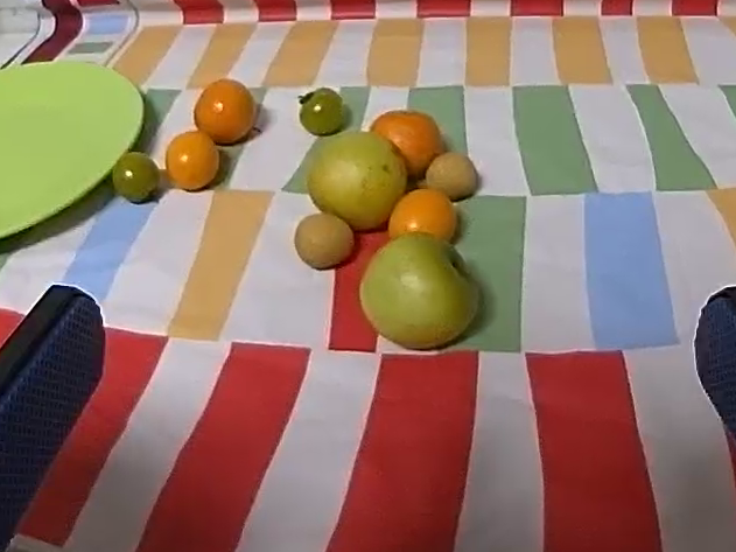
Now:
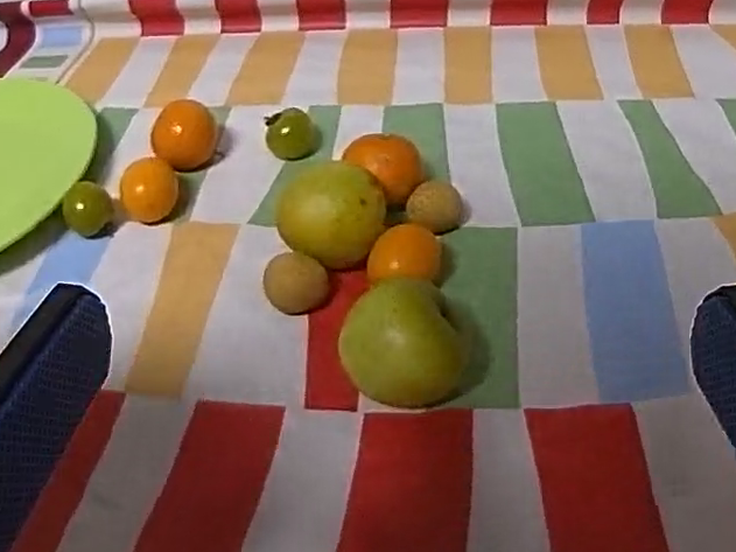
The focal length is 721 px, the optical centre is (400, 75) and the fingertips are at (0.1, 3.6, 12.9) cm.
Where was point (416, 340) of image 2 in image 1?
[429, 286]
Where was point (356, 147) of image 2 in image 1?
[381, 122]
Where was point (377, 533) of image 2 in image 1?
[387, 460]
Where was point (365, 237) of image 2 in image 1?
[387, 201]
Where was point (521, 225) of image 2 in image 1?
[531, 195]
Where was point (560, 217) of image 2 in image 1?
[566, 187]
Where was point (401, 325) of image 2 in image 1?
[417, 272]
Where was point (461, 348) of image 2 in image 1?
[470, 296]
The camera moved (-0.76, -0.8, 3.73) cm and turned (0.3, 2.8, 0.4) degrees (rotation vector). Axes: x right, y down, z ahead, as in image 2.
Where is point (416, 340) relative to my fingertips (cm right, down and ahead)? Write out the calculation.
Match in image 1: (429, 286)
Lens distortion: too large to triangulate
Depth ≈ 24.1 cm
Right of the camera ≈ 0.5 cm
Down from the camera ≈ 9.3 cm
From the fingertips = (right, down, depth) - fingertips = (0.5, 9.3, 24.1) - (0.1, 3.6, 12.9) = (0.4, 5.7, 11.2) cm
Would the fingertips close on that exact spot? no
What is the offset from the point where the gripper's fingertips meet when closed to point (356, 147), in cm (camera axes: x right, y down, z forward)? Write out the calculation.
Match in image 1: (381, 122)
Lens distortion: small
Without the rotation = (381, 122) rotated by (-0.3, -2.8, -0.4) degrees = (346, 126)
Parallax in y = 126 - 147 = -21 px
Pixels from centre = 126 - 75 = 51 px
Depth = (focal length * move down - pixels from centre * move ahead) / parallax = (721 * (-0.8) - 51 * 3.73) / (-21) = (-576.8 - 190.23) / (-21) = -767.03 / (-21) = 36.5 cm
Right of the camera = (x - centre x) * depth / focal length = (356 - 400) * 36.5 / 721 = -2.2 cm
Down from the camera = (y - centre y) * depth / focal length = (147 - 75) * 36.5 / 721 = 3.6 cm
From the fingertips = (right, down, depth) - fingertips = (-2.2, 3.6, 36.5) - (0.1, 3.6, 12.9) = (-2.3, 0.0, 23.6) cm
Would the fingertips close on that exact spot? no
